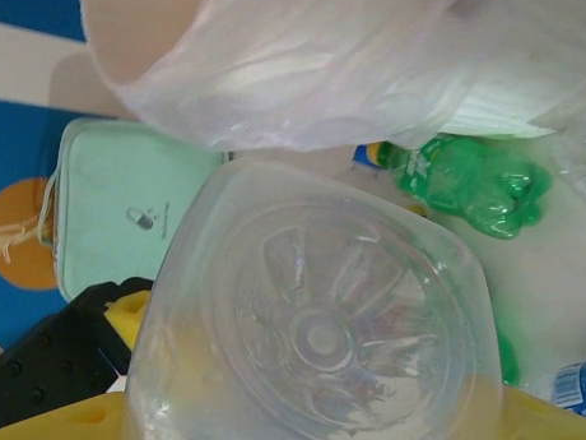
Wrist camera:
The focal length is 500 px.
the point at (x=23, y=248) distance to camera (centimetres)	70.3
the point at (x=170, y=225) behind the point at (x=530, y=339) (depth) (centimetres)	33.9
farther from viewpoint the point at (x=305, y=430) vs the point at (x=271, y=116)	point at (x=271, y=116)
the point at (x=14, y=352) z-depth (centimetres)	19.9
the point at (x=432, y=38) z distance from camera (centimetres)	19.0
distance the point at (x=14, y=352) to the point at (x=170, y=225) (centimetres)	51.8
